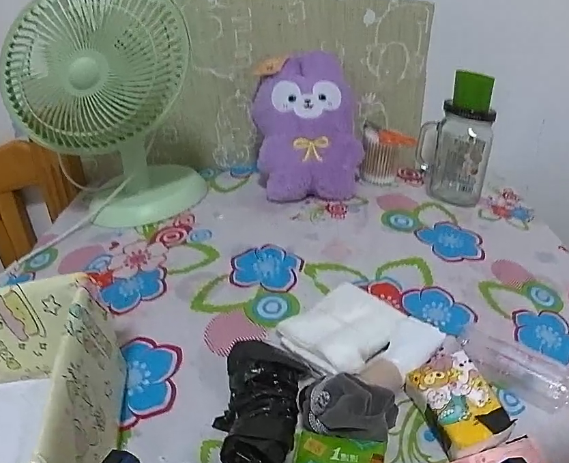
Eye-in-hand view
(1) Is the folded white cloth @ x=361, y=330 farther from the camera than the green fan @ x=98, y=83?
Solution: No.
(2) Is the yellow tissue pack @ x=463, y=408 farther from the camera than the purple plush toy @ x=306, y=128?
Solution: No.
(3) Is the black crumpled bag roll @ x=260, y=411 farther from the camera than the surface at x=446, y=318?
Solution: No.
